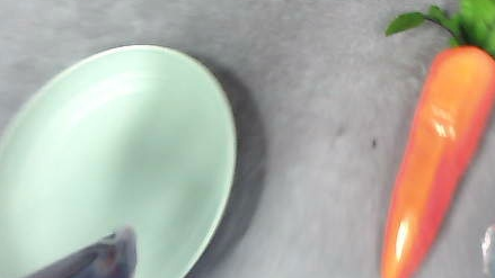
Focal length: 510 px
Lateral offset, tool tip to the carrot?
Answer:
right 6.8 cm
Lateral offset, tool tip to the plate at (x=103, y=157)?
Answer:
left 15.5 cm
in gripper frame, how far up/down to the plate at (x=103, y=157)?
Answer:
down 7.3 cm
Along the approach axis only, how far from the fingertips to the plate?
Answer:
23.2 cm
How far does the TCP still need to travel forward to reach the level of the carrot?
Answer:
13.5 cm
